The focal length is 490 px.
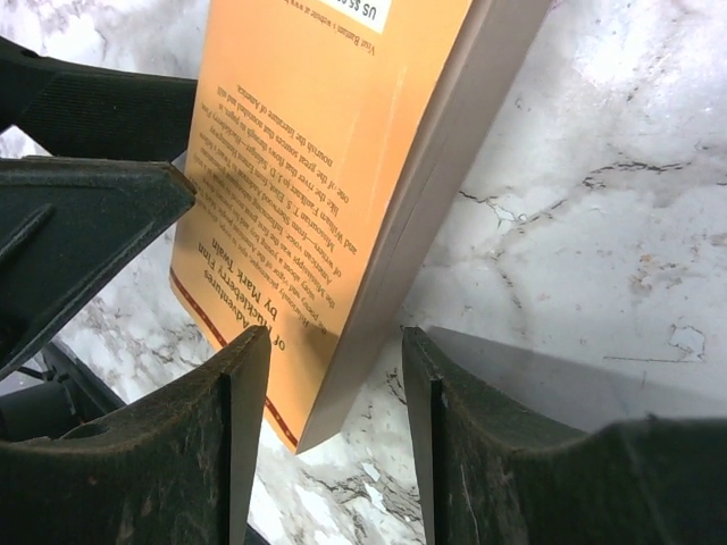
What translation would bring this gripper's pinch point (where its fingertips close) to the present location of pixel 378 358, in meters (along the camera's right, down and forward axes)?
(0.014, 0.009, 0.017)

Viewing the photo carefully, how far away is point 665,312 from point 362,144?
77 millimetres

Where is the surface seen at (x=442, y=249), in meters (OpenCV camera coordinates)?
(0.022, -0.007, 0.140)

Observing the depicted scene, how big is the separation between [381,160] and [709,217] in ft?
0.224

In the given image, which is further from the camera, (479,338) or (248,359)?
(479,338)

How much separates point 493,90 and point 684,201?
0.046m

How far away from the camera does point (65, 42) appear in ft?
1.029

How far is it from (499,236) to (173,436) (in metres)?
0.090

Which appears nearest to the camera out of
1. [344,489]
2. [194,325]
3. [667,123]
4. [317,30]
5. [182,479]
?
[182,479]

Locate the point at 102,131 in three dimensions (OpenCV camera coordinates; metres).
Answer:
(-0.105, -0.057, 0.196)

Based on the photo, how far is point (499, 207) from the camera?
4.94 inches

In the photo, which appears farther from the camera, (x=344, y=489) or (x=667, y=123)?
(x=344, y=489)

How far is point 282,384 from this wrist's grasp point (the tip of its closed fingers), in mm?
30

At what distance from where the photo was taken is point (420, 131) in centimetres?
11.0

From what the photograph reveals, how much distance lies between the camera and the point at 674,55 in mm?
94

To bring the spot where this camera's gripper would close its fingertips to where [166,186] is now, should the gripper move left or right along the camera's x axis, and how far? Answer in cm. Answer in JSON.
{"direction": "left", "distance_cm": 4.4}

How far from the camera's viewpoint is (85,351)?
0.424 metres

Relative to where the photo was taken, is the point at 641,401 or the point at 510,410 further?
the point at 641,401

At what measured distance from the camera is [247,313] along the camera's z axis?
176 mm

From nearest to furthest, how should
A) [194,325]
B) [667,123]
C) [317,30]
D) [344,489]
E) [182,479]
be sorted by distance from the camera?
[182,479], [667,123], [317,30], [344,489], [194,325]

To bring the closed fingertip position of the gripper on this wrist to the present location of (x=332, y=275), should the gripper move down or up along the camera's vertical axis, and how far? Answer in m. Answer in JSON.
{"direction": "up", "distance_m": 0.019}

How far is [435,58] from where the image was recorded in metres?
0.102

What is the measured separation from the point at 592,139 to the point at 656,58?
1.8 cm

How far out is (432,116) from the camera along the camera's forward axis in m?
0.108

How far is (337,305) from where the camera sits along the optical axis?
0.139 m

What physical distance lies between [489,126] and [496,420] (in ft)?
0.243

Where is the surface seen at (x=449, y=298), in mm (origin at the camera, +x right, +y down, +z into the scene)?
(24, 7, 141)
